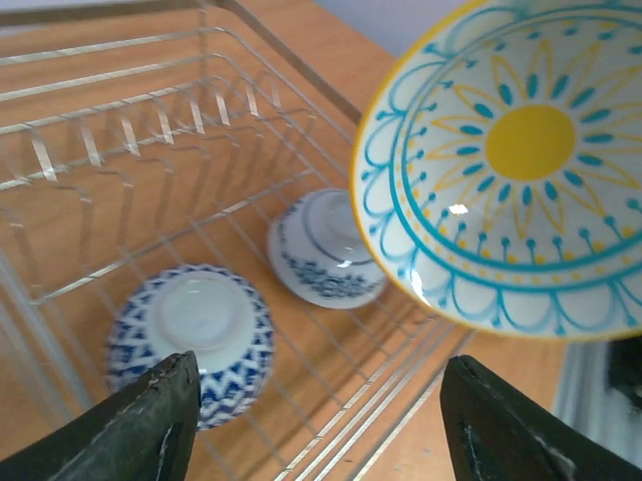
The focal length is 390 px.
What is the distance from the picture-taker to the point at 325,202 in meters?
0.326

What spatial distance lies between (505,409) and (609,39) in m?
0.146

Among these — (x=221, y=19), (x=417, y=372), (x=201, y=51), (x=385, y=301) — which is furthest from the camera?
(x=221, y=19)

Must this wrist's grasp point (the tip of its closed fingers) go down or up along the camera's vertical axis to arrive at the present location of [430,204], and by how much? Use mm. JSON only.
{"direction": "up", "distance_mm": 49}

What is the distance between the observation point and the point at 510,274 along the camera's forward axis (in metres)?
0.175

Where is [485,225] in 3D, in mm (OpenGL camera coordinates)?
(77, 5, -179)

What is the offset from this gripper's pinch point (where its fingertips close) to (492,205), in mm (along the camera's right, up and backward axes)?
(79, 48, -83)

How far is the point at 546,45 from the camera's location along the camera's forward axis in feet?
0.482

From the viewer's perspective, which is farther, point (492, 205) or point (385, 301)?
point (385, 301)

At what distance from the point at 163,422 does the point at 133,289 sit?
272 mm

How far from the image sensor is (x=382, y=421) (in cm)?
32.0

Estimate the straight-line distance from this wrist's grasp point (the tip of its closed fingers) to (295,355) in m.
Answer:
0.243

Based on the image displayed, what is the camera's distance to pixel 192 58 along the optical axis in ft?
1.670

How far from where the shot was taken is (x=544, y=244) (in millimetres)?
173

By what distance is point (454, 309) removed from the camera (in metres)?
0.172

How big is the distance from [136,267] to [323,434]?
0.204 m

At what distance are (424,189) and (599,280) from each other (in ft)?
0.267

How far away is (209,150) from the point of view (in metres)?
0.431

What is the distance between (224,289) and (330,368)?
130 mm

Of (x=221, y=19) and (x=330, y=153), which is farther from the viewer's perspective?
(x=221, y=19)

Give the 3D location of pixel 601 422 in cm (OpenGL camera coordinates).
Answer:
(28.2, -18.4, -38.7)

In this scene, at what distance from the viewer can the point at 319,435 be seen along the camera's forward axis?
0.299m

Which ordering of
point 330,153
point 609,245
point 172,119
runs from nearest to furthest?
point 609,245, point 172,119, point 330,153

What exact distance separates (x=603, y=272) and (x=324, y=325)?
0.757ft

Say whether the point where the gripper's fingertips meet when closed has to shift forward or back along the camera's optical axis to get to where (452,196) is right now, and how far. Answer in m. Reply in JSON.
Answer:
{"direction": "forward", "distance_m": 0.084}

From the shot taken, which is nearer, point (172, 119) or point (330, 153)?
point (172, 119)

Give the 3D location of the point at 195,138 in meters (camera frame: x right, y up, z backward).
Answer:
(-0.136, 0.110, -0.435)
